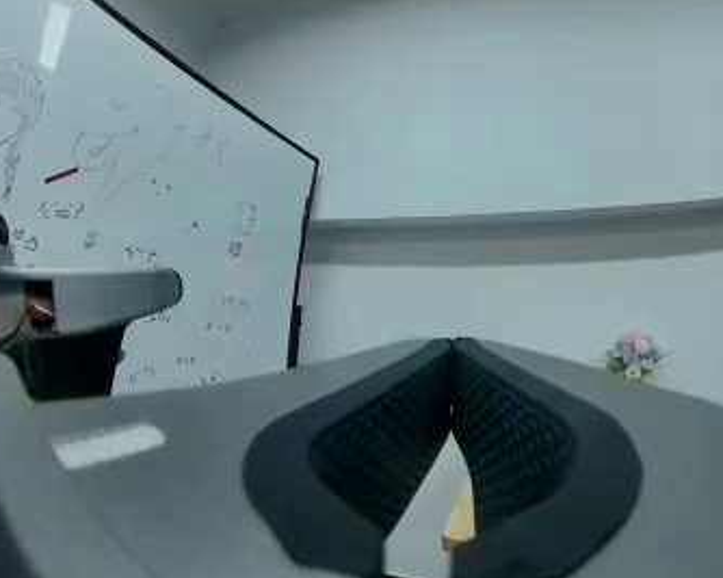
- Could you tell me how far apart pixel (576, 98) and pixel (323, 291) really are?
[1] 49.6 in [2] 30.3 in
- 1
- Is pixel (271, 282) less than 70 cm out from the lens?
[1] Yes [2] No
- 2
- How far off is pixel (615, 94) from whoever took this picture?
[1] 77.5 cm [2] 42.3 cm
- 1
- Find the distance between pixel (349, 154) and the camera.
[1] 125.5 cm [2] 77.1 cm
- 1
